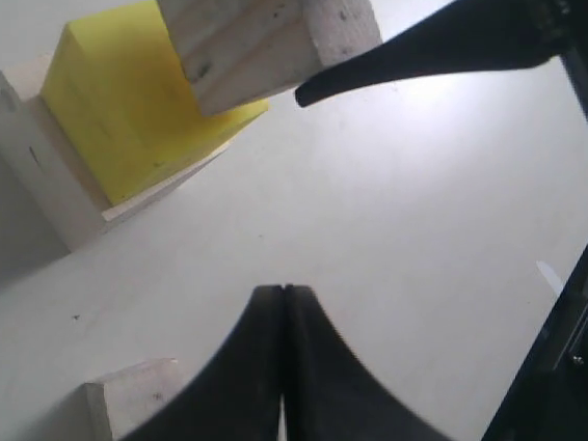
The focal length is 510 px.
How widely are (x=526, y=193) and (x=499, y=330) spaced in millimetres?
165

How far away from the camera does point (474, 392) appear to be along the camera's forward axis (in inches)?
17.38

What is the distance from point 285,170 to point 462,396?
235mm

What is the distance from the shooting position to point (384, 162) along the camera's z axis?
45.2 centimetres

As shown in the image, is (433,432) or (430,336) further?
(430,336)

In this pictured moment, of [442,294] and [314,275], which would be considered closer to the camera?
[314,275]

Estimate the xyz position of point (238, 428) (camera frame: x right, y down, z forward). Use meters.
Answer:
(-0.007, 0.026, 0.066)

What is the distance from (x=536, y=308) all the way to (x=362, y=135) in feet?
0.820

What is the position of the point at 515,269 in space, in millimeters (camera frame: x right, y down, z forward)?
(217, 47, 515)

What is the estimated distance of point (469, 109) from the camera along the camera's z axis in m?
0.542

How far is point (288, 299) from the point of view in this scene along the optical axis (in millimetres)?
108

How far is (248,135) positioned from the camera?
1.241 feet

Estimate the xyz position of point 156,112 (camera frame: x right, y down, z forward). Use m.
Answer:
(-0.051, -0.040, 0.186)

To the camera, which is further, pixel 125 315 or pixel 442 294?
pixel 442 294

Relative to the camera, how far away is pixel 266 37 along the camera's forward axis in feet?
0.476

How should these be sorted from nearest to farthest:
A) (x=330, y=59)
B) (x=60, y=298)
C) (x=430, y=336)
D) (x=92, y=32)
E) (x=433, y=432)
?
(x=433, y=432) < (x=330, y=59) < (x=92, y=32) < (x=60, y=298) < (x=430, y=336)

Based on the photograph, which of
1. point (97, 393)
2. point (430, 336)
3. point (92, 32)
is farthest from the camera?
point (430, 336)

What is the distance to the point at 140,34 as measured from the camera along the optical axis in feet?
0.619

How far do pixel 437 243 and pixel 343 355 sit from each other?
0.395 meters

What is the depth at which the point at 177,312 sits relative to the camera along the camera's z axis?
1.040 feet

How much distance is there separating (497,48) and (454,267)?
0.361 meters

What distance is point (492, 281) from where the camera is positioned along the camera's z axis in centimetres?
49.2

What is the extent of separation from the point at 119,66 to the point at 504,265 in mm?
432
